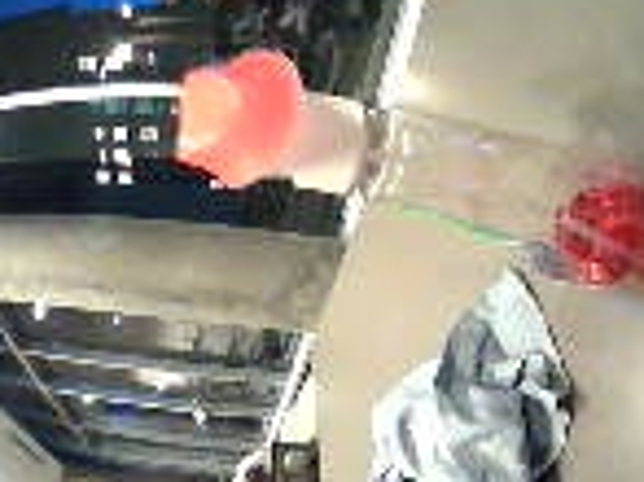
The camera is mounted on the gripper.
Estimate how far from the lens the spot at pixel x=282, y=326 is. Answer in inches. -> 74.6
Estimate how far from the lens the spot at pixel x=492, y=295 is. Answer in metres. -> 0.315
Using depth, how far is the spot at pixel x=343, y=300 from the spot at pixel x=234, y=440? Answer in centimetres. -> 465.2
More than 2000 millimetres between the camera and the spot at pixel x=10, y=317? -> Yes.
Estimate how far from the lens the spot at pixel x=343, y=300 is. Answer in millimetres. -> 799
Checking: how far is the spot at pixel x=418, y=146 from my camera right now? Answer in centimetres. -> 10.7
